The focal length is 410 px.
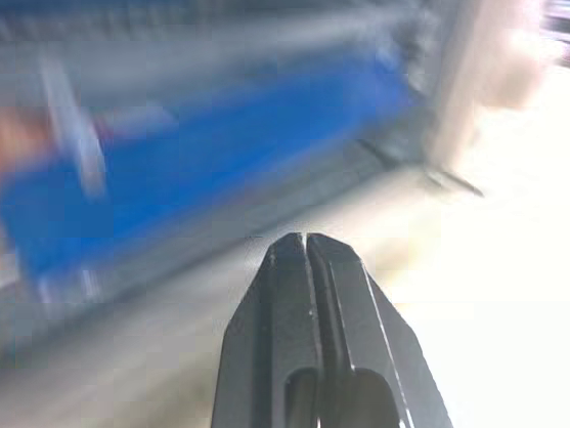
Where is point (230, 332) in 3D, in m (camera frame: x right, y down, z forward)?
(-0.009, 0.020, 0.067)

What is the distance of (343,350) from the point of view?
6.1cm

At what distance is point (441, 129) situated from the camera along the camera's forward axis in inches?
8.31

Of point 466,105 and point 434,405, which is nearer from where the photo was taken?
point 434,405

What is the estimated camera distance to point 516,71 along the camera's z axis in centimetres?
18.6

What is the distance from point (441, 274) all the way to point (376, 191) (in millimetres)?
50

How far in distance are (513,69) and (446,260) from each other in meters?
0.09

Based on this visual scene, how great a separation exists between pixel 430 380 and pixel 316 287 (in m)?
0.02

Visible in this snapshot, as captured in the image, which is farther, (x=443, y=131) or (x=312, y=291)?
(x=443, y=131)

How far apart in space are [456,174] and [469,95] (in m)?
0.04

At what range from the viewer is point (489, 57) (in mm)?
186

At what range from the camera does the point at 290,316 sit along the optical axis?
67mm

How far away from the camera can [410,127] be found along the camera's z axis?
0.715ft

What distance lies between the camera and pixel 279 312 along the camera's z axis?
0.222 ft

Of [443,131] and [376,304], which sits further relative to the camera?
[443,131]

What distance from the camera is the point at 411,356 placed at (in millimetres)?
63

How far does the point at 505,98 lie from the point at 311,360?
0.18m

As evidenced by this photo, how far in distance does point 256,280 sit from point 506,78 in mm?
173

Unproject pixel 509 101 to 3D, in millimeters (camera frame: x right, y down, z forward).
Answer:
(107, -54, 194)

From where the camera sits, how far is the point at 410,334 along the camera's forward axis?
0.219 feet

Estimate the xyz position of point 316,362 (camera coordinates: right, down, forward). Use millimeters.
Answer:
(5, 22, 60)
